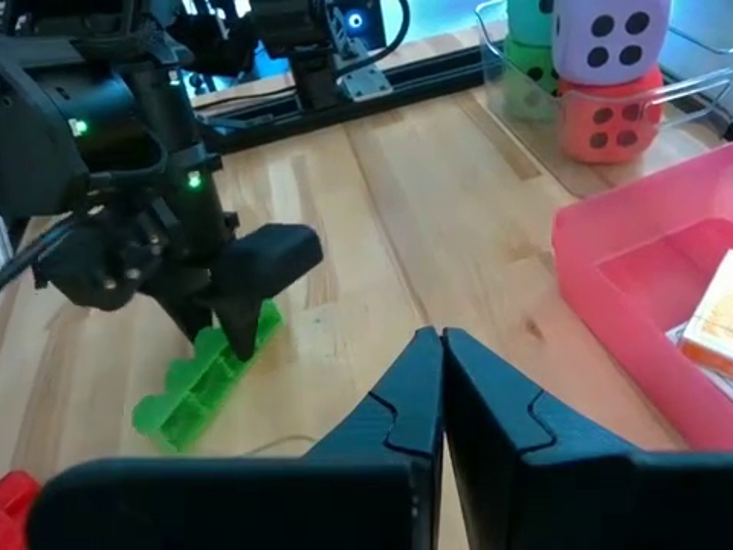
the depth at the spot at <576, 291>, in mm? Leave out the unit.

340

Which is closer to where the photo was taken from, the green brick near <191, 388> or the spot at <139, 370>?

green brick near <191, 388>

Give me the depth of the spot at <113, 402>. Give it in mm. Leave out the unit.

385

Please report the distance between the lens and the spot at <373, 83>. Give it in mm. Leave out the unit.

622

